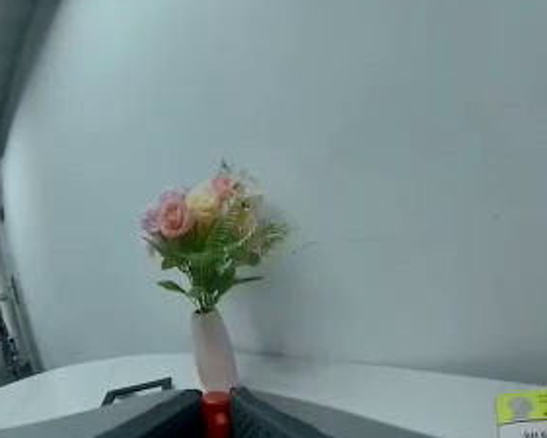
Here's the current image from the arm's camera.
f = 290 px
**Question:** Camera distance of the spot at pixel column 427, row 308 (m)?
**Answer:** around 0.366 m

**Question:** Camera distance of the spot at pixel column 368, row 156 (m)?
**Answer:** around 0.393 m

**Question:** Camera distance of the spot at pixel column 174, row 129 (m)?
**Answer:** around 0.597 m

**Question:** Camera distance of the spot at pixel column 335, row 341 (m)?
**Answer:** around 0.442 m

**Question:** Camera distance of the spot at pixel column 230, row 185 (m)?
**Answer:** around 0.340 m

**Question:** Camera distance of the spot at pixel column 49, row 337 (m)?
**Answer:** around 1.604 m

